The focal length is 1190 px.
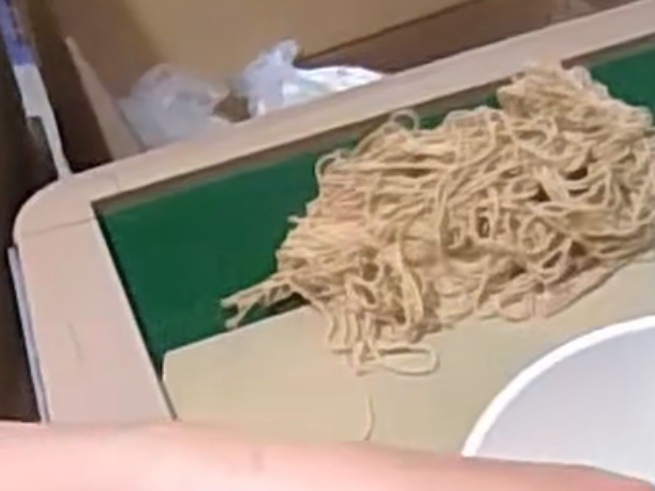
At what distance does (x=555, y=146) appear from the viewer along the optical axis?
617 millimetres

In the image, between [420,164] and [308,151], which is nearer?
[420,164]

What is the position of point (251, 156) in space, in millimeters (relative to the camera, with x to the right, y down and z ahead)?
(-46, -54, 722)

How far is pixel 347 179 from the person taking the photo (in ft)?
2.131

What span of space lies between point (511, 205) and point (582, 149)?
0.190 feet

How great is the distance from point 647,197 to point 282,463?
40.4cm

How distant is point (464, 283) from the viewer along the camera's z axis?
60.2cm

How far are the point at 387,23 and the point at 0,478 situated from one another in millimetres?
1311

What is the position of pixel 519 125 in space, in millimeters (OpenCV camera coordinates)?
(101, -63, 624)

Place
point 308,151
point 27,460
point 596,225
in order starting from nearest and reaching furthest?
point 27,460
point 596,225
point 308,151

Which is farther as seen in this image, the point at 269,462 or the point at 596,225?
the point at 596,225

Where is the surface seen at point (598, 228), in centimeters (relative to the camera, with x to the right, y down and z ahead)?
(13.5, -0.9, 59.6)

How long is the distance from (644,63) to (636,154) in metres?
0.173

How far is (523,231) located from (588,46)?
0.237 metres

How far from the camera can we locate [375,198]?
634mm

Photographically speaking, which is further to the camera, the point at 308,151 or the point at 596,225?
the point at 308,151

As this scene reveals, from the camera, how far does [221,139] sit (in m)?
0.723

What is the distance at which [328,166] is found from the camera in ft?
2.206

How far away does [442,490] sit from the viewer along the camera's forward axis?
25.4 cm

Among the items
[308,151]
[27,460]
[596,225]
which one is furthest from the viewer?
[308,151]

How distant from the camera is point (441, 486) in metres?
0.255

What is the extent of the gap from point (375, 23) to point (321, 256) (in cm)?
97.7

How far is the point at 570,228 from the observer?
23.31 inches
